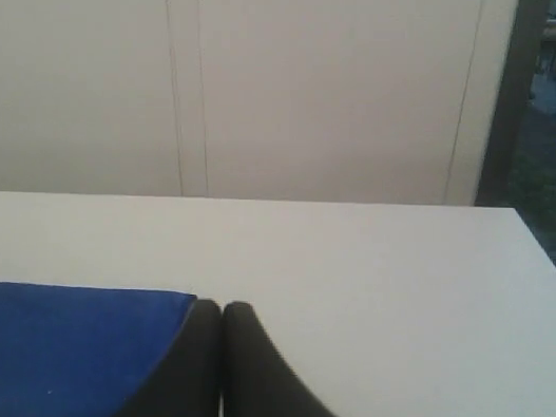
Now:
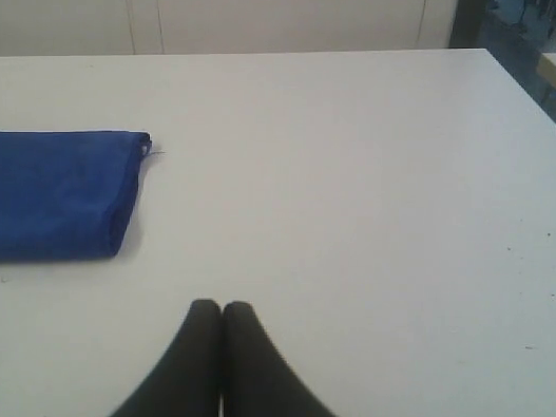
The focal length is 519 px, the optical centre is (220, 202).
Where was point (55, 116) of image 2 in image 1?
[111, 264]
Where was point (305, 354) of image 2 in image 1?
out of view
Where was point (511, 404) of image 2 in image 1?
out of view
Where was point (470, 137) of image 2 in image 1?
[496, 312]
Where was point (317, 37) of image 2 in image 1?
[349, 170]
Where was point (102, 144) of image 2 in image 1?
[155, 305]
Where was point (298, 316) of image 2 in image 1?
out of view
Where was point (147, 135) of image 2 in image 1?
[195, 297]
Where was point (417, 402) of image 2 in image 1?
out of view
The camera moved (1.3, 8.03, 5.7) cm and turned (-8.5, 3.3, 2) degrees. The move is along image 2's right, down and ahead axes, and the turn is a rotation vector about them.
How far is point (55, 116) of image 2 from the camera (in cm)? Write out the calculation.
In image 1: (111, 264)
Lens distortion: small
Without the rotation = (111, 264) rotated by (8.5, -3.3, -2) degrees = (81, 191)
Disparity in y = 191 − 116 = 75 px
Pixels from centre = 191 − 202 = -11 px
Depth = (focal length × move down − pixels from centre × move ahead) ÷ disparity = (519 × 8.03 − (-11) × 5.7) ÷ 75 = (4167.57 − (-62.7)) ÷ 75 = 4230.27 ÷ 75 = 56.4 cm
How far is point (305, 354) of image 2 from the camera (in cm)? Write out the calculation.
In image 1: out of view, so can't triangulate
Estimated depth ≈ 30.4 cm
